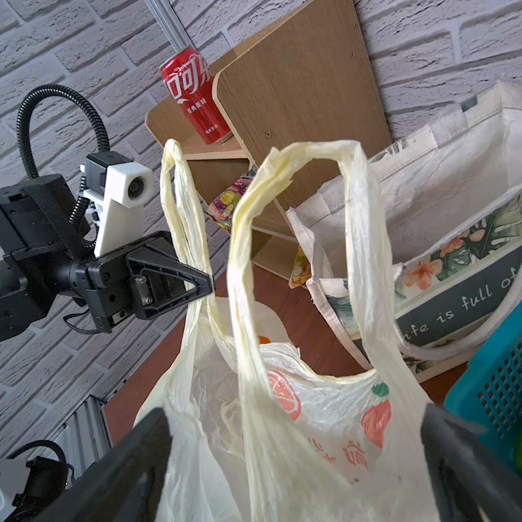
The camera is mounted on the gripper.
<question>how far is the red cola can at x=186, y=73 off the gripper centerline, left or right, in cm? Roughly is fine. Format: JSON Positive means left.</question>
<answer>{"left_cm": 14}</answer>
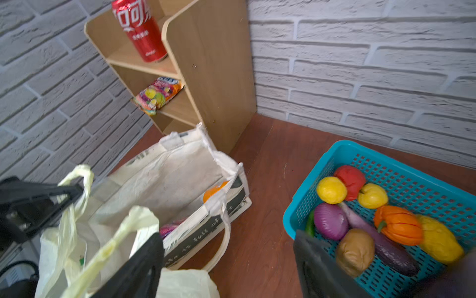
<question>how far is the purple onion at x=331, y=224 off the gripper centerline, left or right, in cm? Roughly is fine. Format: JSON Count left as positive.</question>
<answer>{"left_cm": -22}</answer>
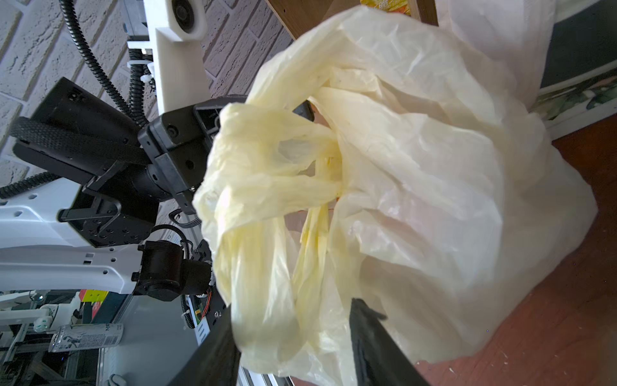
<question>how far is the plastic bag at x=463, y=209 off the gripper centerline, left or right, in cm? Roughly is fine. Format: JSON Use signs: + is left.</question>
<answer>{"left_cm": -7}</answer>
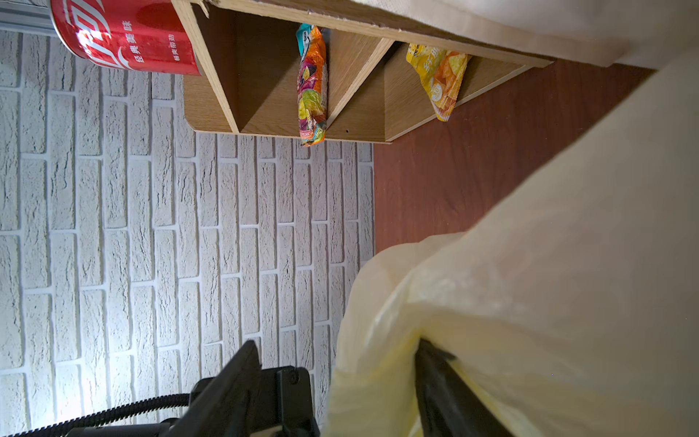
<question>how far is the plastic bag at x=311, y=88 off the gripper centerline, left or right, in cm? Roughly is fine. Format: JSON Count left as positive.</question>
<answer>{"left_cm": 3}</answer>
